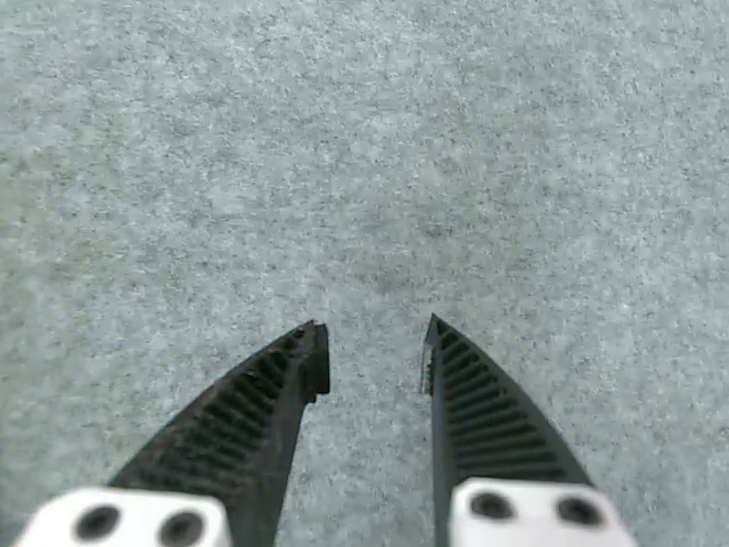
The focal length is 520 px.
The depth offset of pixel [598, 218] relative to pixel [278, 384] is 111 millimeters.
Judging by eye, pixel [670, 423] is 217 millimeters from the camera.
The estimated depth of pixel [355, 291] from the camera is 203 millimeters.
The camera depth at pixel [377, 520] is 193 millimeters.
The range from the camera to pixel [497, 161] is 221 millimeters.
